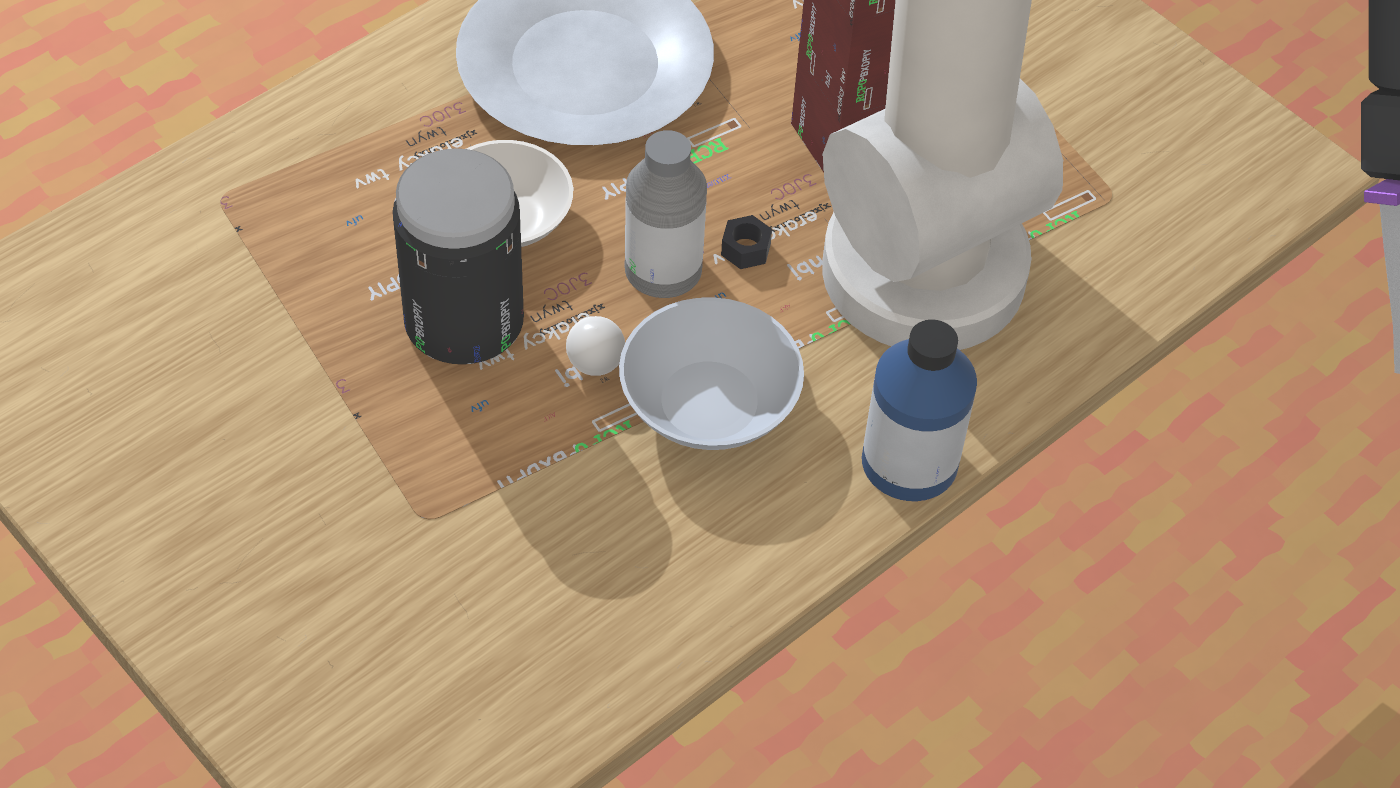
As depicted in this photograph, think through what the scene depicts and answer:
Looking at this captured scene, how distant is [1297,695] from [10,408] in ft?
4.186

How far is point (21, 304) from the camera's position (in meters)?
1.574

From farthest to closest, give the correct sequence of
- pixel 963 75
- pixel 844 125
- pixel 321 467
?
pixel 844 125, pixel 321 467, pixel 963 75

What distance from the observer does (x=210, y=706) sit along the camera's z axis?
139.8 centimetres

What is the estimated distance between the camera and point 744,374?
5.104 feet

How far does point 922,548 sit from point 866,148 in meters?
0.889

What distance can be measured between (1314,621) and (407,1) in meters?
1.262

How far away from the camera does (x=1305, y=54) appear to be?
8.978ft

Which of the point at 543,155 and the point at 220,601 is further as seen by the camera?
the point at 543,155

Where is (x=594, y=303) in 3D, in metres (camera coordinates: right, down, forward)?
(-0.073, -0.062, 1.593)

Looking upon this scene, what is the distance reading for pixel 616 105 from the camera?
1698mm

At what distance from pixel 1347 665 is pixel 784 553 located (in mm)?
970

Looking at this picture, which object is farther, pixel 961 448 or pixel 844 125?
pixel 844 125

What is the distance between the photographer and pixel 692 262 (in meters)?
1.579

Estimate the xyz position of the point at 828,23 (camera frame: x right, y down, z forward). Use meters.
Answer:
(0.088, -0.252, 1.571)

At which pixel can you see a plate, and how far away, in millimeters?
(585, 65), 1721 millimeters

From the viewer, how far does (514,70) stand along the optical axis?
1.715 m

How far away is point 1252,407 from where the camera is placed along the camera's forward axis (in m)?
2.424
